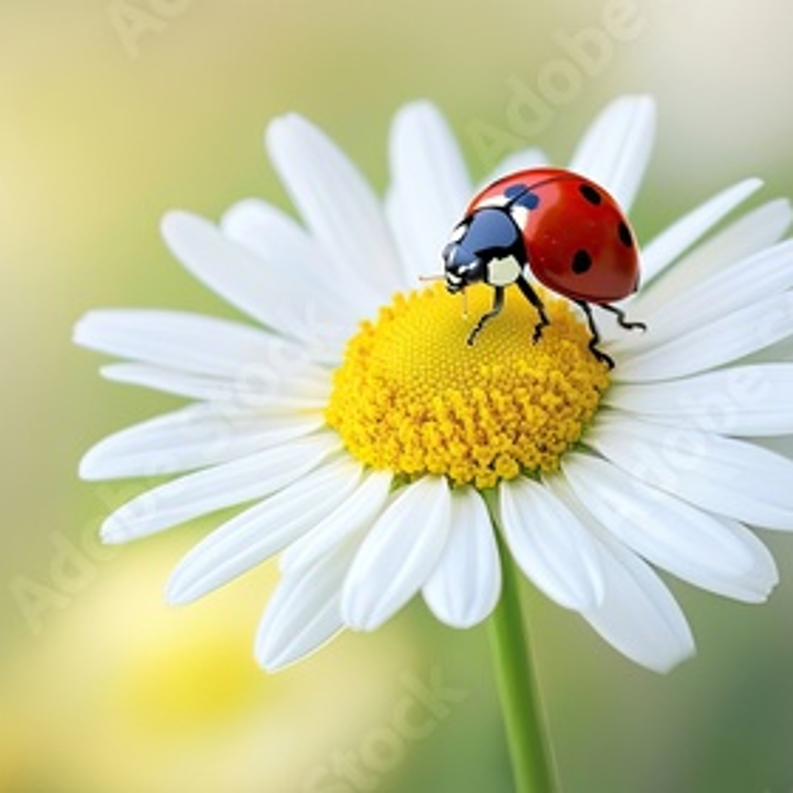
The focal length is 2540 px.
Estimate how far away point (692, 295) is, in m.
0.136
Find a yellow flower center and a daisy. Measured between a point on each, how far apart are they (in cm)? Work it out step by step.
Yellow flower center: pixel (465, 389), depth ≈ 12.9 cm
Daisy: pixel (482, 414), depth ≈ 12.7 cm
Offset across the image ≈ 0.1 cm
Depth offset = 12.9 − 12.7 = 0.2 cm
Total distance = √(offset across the image² + depth offset²) = √(0.1² + 0.2²) = 0.2 cm
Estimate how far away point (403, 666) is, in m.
0.169
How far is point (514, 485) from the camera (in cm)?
12.6
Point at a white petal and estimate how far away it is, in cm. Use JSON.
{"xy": [749, 400], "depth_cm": 12.4}
